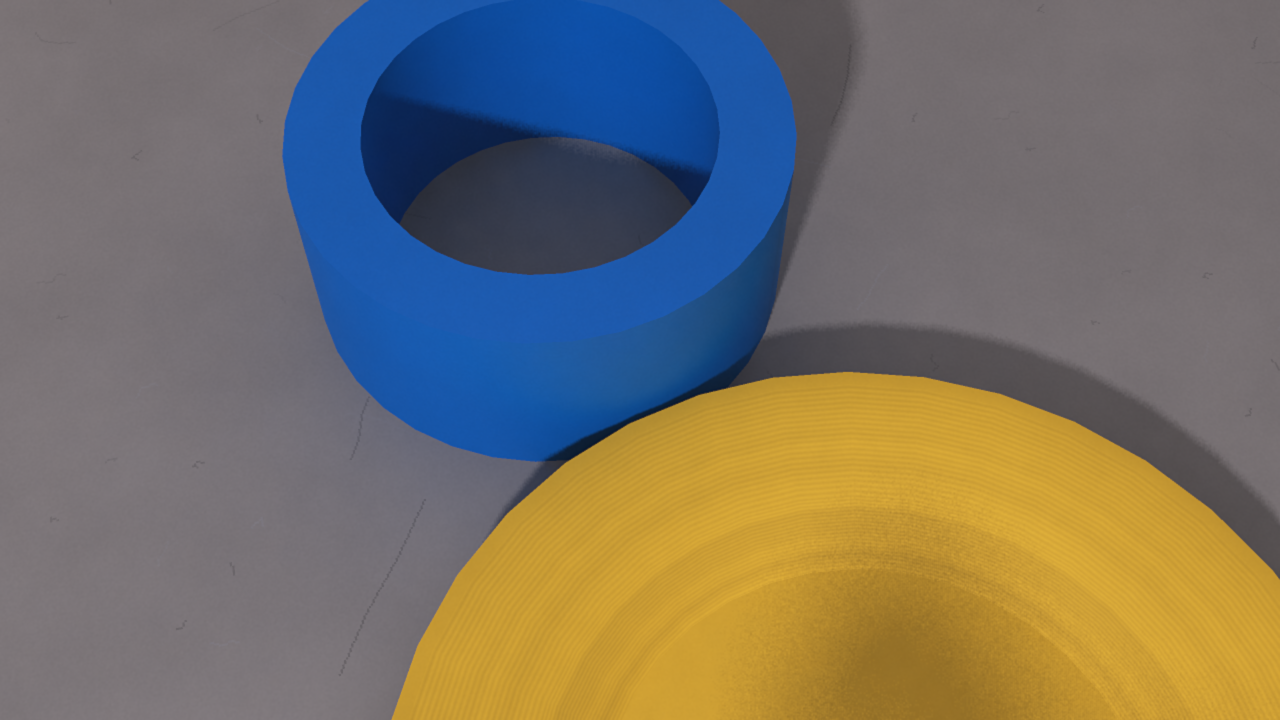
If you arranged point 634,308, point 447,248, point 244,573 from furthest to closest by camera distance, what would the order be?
1. point 447,248
2. point 244,573
3. point 634,308

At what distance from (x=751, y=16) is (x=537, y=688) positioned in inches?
7.73

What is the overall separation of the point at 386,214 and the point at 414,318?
0.087 feet

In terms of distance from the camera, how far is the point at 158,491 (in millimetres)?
343

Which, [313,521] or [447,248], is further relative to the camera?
[447,248]

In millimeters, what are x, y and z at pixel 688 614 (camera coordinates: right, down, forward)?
(10, 52, 324)

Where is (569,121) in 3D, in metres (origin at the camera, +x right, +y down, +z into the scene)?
(-0.017, -0.059, 0.391)

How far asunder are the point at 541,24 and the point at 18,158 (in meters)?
0.137

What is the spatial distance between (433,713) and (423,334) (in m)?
0.073

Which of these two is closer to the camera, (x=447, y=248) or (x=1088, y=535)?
(x=1088, y=535)

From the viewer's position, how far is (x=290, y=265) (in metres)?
0.375

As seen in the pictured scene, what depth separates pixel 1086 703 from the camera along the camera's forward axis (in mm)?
315

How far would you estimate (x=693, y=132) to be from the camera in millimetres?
364

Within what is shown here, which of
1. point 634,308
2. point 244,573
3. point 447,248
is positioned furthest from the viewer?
point 447,248

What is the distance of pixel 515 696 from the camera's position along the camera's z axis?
0.307 m

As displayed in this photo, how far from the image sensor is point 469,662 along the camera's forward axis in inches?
12.12

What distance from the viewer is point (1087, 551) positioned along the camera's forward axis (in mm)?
325

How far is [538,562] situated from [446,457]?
0.135ft

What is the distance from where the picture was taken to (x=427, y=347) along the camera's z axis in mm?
317

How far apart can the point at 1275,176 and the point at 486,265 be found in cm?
19.6

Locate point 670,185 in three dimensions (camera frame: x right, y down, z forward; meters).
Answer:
(0.007, -0.043, 0.389)

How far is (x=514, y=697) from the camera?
0.307m
